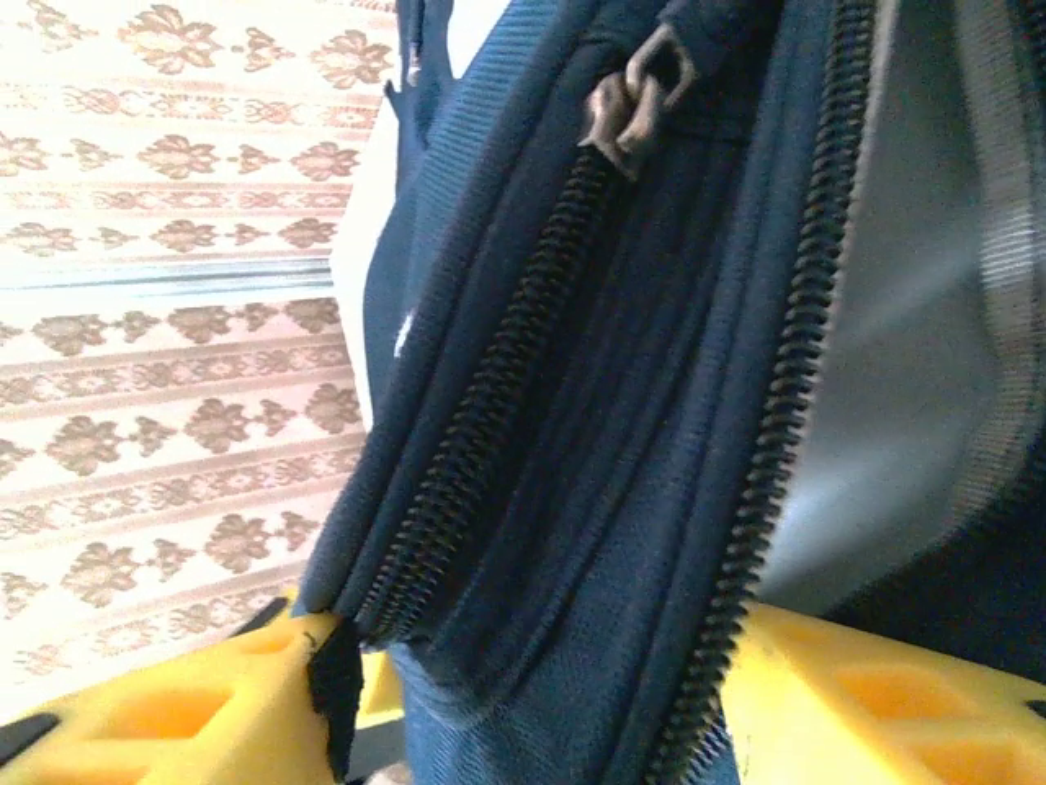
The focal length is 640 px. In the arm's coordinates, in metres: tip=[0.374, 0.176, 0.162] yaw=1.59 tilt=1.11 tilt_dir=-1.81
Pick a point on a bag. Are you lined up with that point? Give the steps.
Bag: at (600, 314)
Spot straight below the gripper: (536, 635)
Offset right in the image ≈ 0.003 m
Offset up in the image ≈ 0.047 m
Image right, in the arm's axes = (cos(yaw), sin(yaw)) = (cos(1.59), sin(1.59)) = (-0.019, 1.000)
Image up, in the arm's axes = (-sin(yaw), cos(yaw)) = (-1.000, -0.019)
Move = offset right × image right + offset up × image up = 0.003 × (-0.019, 1.000) + 0.047 × (-1.000, -0.019) = (-0.047, 0.002) m
Target = tip + move = (0.374, 0.176) + (-0.047, 0.002) = (0.327, 0.178) m
Distance to move = √((-0.047)² + 0.002²) = 0.047 m
Lined up (within 0.02 m)? 0.047 ≥ 0.02, so no
